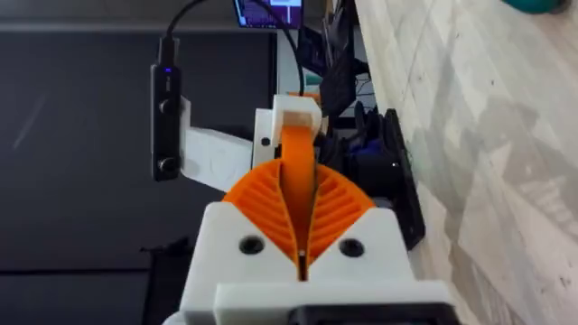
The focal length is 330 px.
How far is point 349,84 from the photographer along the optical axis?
1035mm

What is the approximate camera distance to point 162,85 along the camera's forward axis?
30.7cm

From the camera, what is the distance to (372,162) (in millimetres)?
465

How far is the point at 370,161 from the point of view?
0.467 meters

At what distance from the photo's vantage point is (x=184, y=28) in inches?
70.86

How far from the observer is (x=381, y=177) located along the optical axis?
45.8 cm

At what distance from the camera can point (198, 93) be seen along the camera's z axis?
1.637 metres

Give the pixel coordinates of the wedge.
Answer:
(298, 195)
